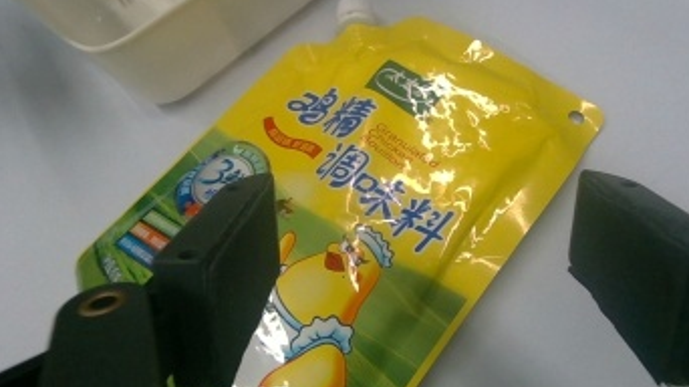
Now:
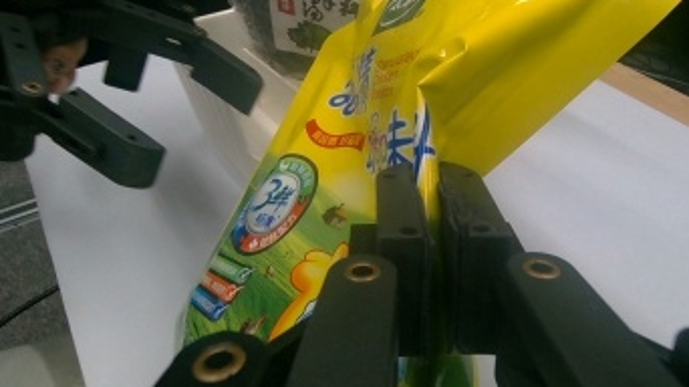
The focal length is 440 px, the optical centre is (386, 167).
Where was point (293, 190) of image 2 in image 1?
moved
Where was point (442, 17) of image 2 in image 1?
moved
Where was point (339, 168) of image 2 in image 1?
moved
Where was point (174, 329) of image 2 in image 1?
[44, 287]
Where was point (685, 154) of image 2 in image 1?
out of view
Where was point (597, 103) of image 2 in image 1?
out of view
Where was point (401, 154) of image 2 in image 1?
moved
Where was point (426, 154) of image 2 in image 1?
moved
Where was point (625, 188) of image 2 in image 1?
out of view
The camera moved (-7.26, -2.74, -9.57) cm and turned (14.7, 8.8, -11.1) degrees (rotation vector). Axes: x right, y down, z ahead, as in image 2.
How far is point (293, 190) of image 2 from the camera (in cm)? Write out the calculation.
Same point in image 1: it moved, so can't triangulate
Estimated depth ~ 13.2 cm
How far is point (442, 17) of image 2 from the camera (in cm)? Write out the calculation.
Same point in image 1: it moved, so can't triangulate
Estimated depth ~ 10.2 cm
